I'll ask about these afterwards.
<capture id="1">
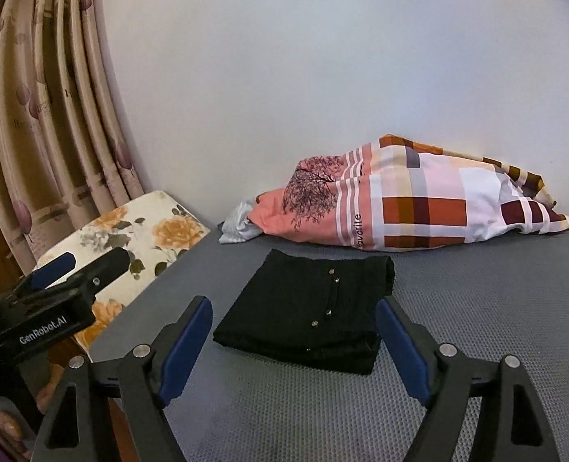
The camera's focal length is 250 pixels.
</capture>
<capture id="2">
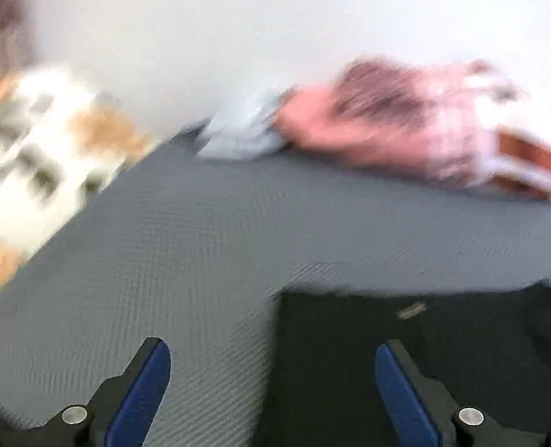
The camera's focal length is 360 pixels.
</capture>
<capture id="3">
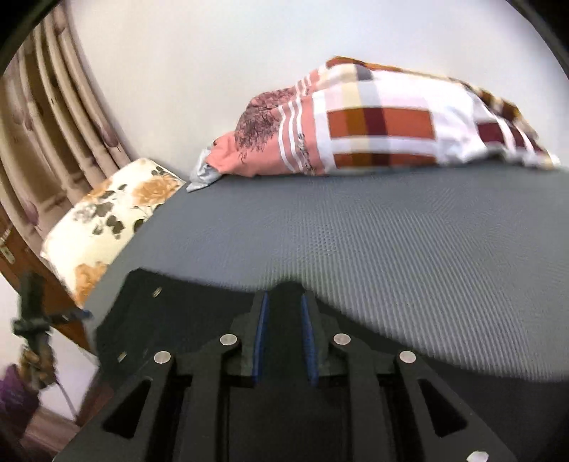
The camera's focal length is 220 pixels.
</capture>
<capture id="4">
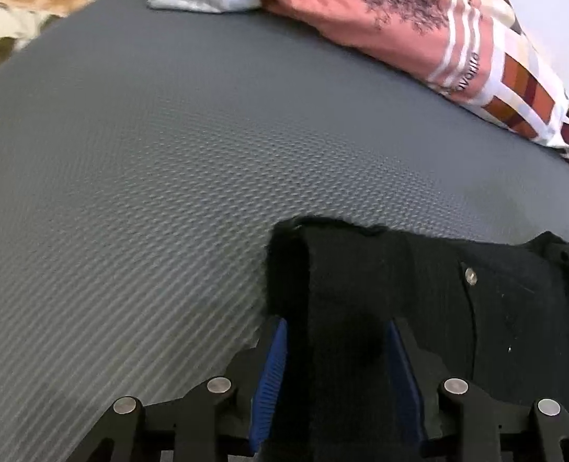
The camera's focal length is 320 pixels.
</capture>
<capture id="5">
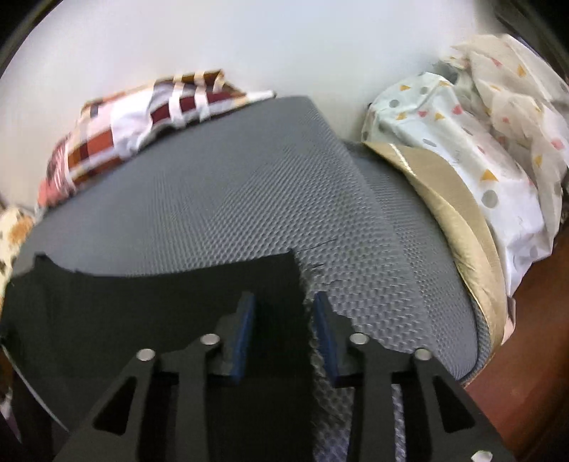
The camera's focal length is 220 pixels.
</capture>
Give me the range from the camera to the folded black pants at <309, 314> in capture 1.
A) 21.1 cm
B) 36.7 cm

B

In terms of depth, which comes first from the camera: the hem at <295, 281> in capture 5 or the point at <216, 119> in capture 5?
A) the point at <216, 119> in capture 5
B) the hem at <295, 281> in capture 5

B

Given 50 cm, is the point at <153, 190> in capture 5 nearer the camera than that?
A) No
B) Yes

B

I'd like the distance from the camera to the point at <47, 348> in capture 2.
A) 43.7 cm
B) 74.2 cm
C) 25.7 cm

C

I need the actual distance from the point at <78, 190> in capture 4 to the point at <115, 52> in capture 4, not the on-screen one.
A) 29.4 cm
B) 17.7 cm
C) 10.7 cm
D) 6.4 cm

B

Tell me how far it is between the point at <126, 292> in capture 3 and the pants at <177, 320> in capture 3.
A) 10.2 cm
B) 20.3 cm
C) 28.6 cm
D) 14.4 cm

D

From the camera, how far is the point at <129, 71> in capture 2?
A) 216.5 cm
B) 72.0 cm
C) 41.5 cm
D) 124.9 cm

B

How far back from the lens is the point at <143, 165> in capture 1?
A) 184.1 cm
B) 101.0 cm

B

